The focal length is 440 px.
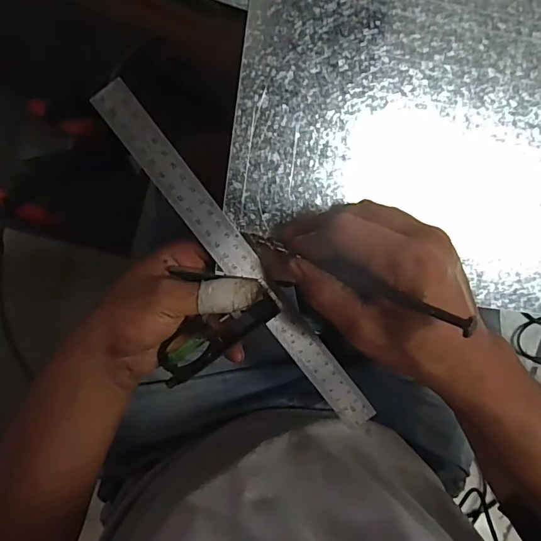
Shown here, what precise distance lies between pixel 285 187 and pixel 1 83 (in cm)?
73.5

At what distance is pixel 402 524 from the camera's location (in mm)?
278

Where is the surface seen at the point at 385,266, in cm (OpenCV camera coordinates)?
(6.1, -0.2, 23.5)

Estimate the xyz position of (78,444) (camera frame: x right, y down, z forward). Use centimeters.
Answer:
(-13.3, 12.0, 30.6)

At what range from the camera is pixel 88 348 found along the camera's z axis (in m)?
0.298

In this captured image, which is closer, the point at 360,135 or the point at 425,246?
the point at 425,246

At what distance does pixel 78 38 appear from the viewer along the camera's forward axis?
0.828 metres

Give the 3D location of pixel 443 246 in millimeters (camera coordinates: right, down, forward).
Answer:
(94, -13, 242)

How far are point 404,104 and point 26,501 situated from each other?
0.367m

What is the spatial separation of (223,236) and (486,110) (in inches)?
8.18

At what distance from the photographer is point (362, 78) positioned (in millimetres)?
305

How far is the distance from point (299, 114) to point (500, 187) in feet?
0.515

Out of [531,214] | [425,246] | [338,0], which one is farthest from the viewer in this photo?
[531,214]

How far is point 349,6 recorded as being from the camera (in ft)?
0.972

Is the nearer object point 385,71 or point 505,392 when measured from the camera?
point 505,392

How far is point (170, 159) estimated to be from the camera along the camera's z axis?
30.0cm

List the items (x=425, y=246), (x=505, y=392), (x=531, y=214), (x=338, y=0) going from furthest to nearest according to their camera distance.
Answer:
(x=531, y=214) → (x=338, y=0) → (x=505, y=392) → (x=425, y=246)

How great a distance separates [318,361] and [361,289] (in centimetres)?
9.9

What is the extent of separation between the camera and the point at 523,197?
329mm

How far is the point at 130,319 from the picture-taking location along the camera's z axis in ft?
0.935

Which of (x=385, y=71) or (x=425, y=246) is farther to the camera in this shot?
(x=385, y=71)

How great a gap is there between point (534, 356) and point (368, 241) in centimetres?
107.9

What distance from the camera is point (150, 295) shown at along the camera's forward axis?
11.47 inches
